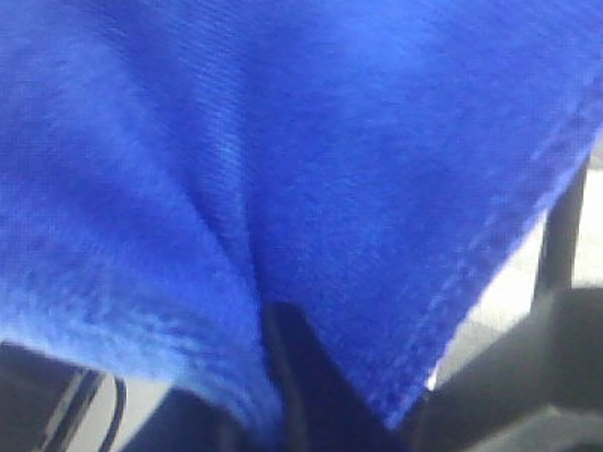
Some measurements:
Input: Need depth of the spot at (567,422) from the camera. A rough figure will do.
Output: Its depth is about 13 centimetres.
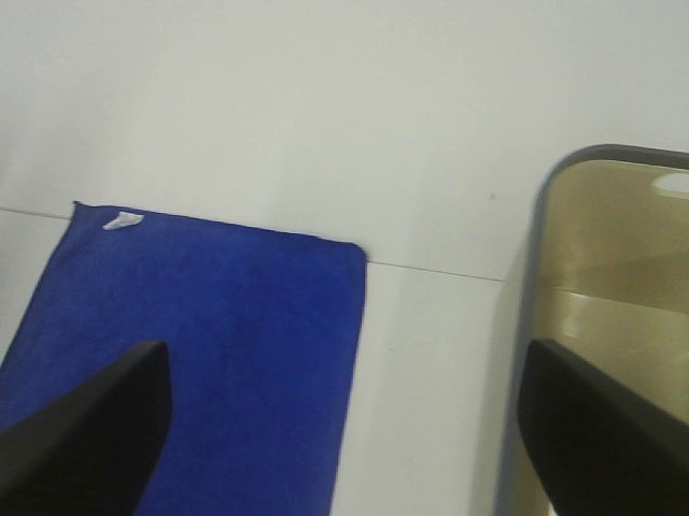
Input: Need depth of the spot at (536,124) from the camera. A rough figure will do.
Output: Its depth is about 55 centimetres.
